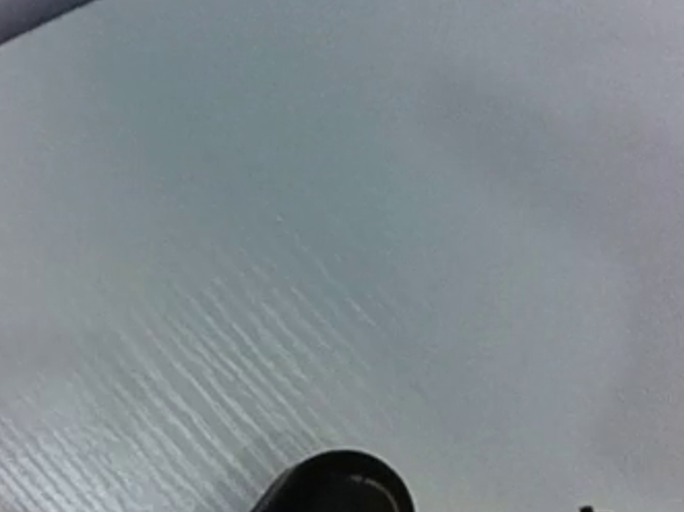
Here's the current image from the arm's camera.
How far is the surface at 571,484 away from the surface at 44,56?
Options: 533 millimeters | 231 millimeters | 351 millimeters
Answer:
231 millimeters
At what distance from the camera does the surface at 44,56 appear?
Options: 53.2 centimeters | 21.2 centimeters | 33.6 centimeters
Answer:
21.2 centimeters
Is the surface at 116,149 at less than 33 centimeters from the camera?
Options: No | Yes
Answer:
Yes
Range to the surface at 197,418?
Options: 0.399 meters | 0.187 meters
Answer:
0.187 meters
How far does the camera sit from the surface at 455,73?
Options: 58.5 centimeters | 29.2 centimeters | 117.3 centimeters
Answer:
29.2 centimeters
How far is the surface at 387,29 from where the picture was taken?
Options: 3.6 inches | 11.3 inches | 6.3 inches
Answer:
11.3 inches
